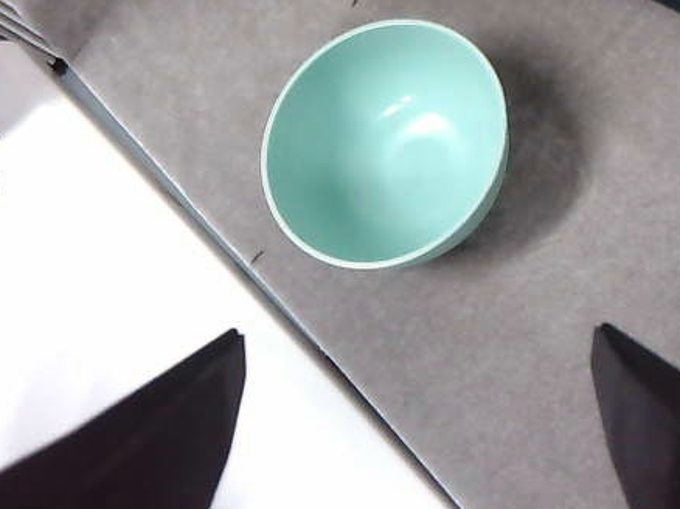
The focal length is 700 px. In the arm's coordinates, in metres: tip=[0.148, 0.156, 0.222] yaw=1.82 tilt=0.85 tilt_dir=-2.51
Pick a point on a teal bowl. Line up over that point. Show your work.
Teal bowl: pixel (384, 145)
Where the gripper would land: (603, 425)
Gap right in the picture ≈ -0.098 m
Gap up in the picture ≈ 0.142 m
Picture right, in the arm's axes = (cos(yaw), sin(yaw)) = (cos(1.82), sin(1.82)) = (-0.247, 0.969)
Picture up, in the arm's axes = (-sin(yaw), cos(yaw)) = (-0.969, -0.247)
Move = gap right × picture right + gap up × picture up = -0.098 × (-0.247, 0.969) + 0.142 × (-0.969, -0.247) = (-0.113, -0.130) m
Goal = tip + move = (0.148, 0.156) + (-0.113, -0.130) = (0.035, 0.026) m
Distance to move = √((-0.113)² + (-0.130)²) = 0.172 m
Lined up before moving (within 0.02 m)? 0.172 ≥ 0.02, so no
